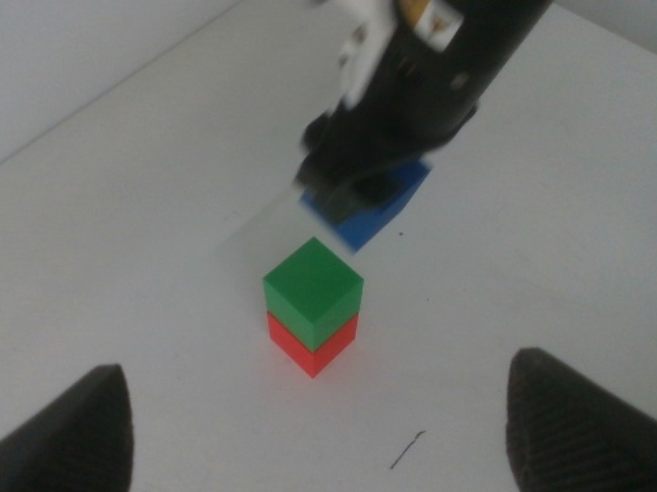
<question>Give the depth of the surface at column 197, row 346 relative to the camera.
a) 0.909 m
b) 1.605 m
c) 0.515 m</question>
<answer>c)</answer>
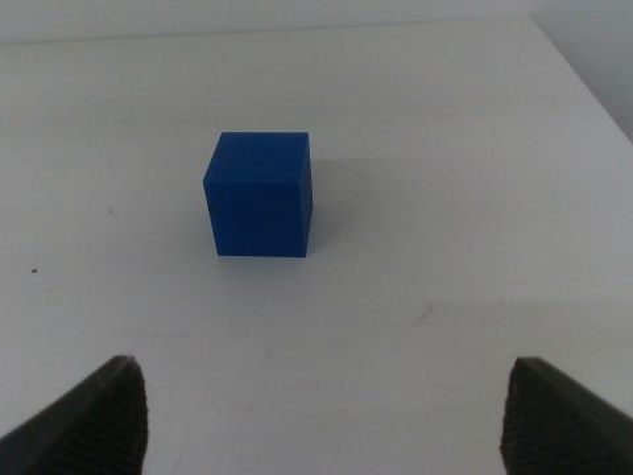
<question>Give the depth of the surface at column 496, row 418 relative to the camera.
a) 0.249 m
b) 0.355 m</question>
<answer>a)</answer>
